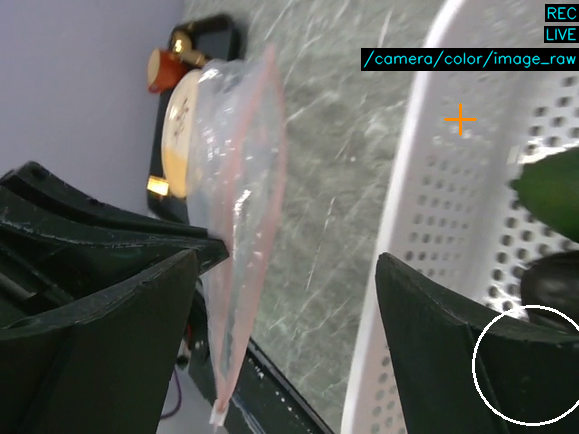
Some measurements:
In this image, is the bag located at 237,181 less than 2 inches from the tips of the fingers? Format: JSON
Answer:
{"answer": false}
